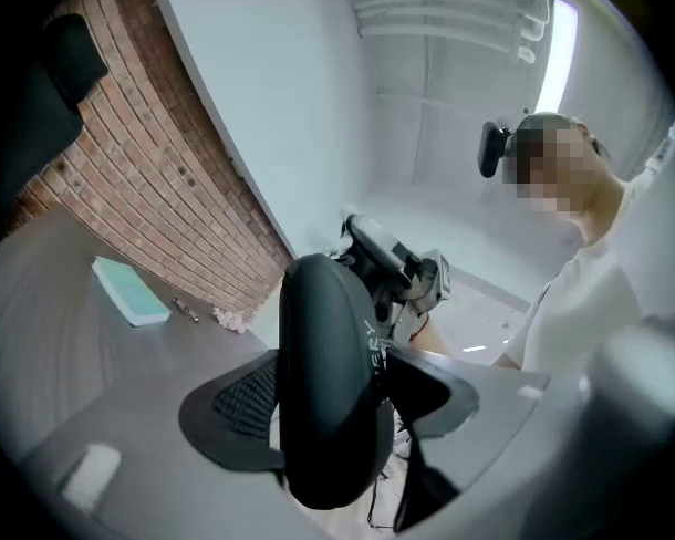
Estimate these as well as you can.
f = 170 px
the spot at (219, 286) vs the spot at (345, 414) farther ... The spot at (219, 286).
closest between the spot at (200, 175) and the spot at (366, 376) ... The spot at (366, 376).
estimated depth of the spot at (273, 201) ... 35 inches.
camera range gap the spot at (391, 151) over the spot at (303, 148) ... 34 inches.
